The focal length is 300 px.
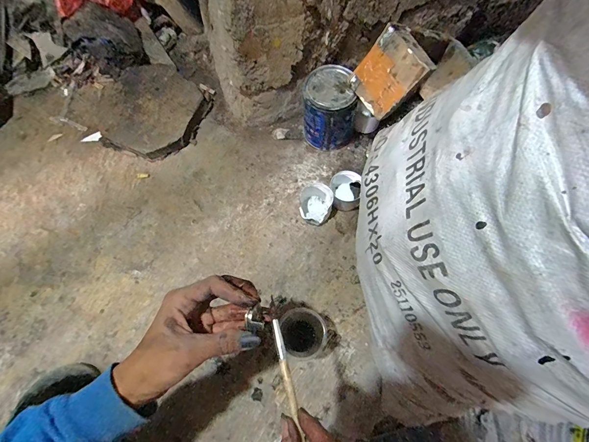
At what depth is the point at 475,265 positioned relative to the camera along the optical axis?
0.255 m

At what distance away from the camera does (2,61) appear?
0.700 metres

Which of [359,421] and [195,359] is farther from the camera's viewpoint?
[359,421]

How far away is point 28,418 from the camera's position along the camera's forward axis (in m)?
0.240

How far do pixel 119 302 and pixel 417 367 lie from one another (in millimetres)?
497

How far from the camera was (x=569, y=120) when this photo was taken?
0.190m

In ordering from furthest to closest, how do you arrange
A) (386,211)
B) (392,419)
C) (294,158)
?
(294,158)
(392,419)
(386,211)

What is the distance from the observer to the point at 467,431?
44.2cm

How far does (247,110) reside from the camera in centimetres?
65.5

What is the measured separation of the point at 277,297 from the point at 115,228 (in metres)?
0.349

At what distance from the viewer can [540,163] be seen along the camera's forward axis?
0.677 feet

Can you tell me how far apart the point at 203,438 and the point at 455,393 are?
372mm

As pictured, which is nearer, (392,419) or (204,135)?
(392,419)

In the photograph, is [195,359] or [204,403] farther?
[204,403]

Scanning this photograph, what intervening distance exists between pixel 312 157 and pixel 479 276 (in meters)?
0.466

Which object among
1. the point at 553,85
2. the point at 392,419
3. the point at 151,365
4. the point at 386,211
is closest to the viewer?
the point at 553,85

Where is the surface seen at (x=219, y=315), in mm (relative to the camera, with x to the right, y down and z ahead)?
(-74, 93, 298)

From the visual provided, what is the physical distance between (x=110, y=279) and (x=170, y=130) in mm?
322

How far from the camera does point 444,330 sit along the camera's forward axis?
30.2 centimetres

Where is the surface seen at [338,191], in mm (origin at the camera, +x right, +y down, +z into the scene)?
(93, -62, 636)

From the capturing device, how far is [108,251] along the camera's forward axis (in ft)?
1.895

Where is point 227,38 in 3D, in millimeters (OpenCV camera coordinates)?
(-116, -315, 522)

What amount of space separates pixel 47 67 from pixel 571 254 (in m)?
0.983
